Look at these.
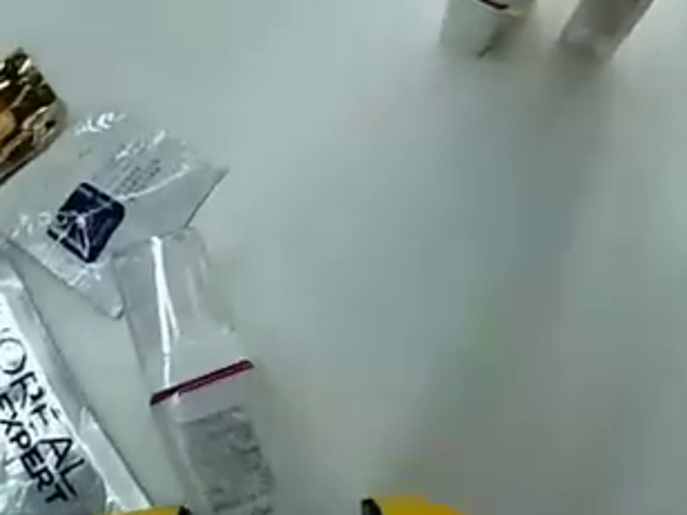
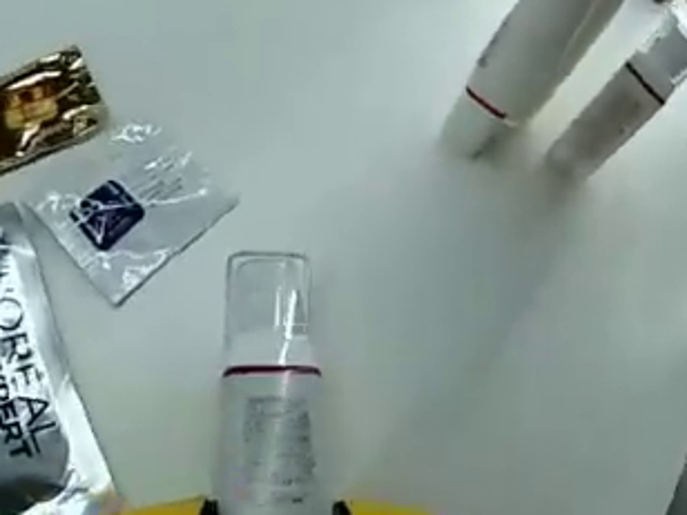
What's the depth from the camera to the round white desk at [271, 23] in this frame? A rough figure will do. ~9 inches
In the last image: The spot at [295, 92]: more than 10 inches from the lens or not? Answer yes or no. No
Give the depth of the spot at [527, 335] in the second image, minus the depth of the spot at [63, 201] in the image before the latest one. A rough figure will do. 2 inches
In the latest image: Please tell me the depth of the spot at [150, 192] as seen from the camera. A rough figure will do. ~7 inches
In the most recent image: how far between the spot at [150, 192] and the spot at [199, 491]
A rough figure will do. ~4 inches
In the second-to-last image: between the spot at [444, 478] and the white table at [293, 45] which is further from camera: The white table at [293, 45]
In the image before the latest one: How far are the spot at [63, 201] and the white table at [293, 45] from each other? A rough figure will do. ~4 inches
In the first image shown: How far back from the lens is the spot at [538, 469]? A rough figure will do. ~5 inches
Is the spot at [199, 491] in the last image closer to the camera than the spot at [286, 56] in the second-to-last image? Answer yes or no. Yes
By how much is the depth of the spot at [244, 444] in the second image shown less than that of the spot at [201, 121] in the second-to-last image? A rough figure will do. 2 inches
